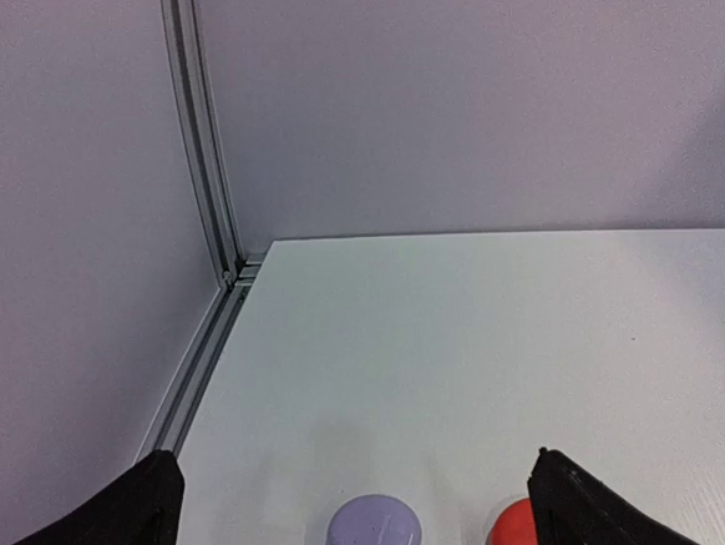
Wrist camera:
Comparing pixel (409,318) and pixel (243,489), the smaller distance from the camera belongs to pixel (243,489).
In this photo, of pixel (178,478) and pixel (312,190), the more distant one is pixel (312,190).
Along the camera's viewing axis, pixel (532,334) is 33.0cm out.
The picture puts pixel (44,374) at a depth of 20.8cm.
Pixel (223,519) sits 21.2cm from the camera.
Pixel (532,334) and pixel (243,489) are 24.9cm apart.
